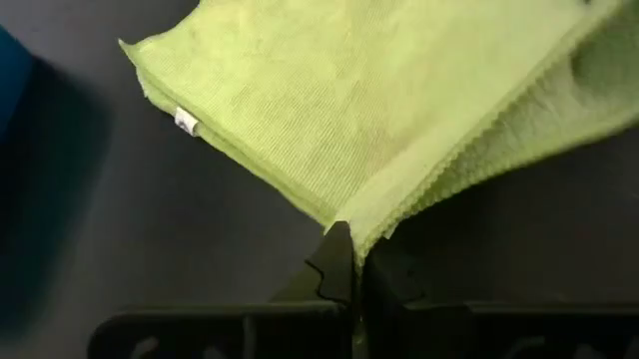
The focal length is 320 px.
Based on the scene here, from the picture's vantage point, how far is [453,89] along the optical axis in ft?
0.58

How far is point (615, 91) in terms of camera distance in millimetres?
166

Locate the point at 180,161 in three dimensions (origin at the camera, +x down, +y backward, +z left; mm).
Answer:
(-14, -214, 94)

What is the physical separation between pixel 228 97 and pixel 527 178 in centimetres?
17.9

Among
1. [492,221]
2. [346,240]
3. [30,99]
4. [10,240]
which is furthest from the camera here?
[30,99]

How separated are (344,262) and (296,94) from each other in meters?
0.14

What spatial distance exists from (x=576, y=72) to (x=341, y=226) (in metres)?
0.16

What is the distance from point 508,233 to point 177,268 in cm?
18.3

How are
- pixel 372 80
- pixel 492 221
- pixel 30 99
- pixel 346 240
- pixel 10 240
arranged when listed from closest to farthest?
pixel 346 240 < pixel 492 221 < pixel 372 80 < pixel 10 240 < pixel 30 99

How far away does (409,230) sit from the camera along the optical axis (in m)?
0.17

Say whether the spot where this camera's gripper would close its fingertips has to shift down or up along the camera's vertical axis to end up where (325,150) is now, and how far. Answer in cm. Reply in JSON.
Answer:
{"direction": "up", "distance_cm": 3.7}

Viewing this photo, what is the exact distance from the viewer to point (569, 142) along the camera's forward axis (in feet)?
0.54

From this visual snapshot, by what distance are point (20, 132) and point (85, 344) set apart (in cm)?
18.3

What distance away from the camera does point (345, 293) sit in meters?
0.06

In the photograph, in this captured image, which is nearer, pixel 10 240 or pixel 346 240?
pixel 346 240

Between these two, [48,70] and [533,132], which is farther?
[48,70]

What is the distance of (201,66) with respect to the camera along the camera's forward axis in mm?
217

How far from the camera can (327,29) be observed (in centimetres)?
20.4

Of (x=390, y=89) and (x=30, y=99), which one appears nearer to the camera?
(x=390, y=89)

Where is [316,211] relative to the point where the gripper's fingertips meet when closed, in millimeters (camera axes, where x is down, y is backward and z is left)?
(-3, -69, 13)

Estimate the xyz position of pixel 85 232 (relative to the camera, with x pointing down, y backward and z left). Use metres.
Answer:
(0.033, -0.211, 0.156)

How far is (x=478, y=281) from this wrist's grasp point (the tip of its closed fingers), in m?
0.09

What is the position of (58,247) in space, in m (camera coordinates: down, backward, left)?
(0.043, -0.211, 0.174)

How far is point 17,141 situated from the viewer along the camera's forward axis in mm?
252

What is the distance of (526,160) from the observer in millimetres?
166

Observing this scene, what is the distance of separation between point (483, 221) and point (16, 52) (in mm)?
363

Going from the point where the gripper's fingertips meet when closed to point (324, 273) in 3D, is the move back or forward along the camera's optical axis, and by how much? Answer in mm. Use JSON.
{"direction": "back", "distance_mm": 40}
